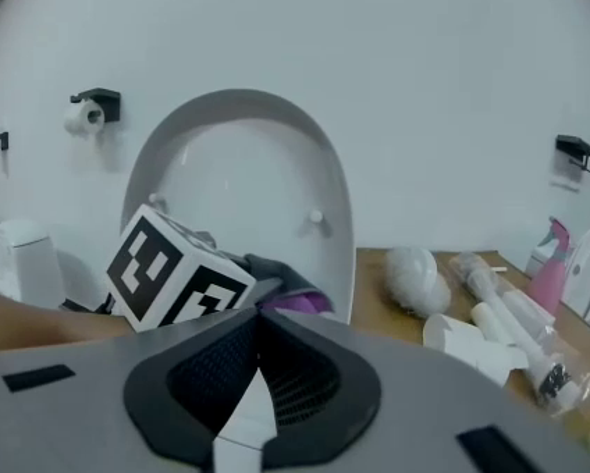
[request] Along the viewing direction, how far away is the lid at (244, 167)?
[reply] 0.269 metres
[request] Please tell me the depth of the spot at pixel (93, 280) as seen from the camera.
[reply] 0.719 metres
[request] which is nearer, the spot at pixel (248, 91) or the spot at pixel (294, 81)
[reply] the spot at pixel (248, 91)
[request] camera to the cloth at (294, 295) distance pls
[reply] 0.276 metres
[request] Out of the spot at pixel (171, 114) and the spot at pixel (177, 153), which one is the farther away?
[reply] the spot at pixel (177, 153)
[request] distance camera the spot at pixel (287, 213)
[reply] 0.272 metres
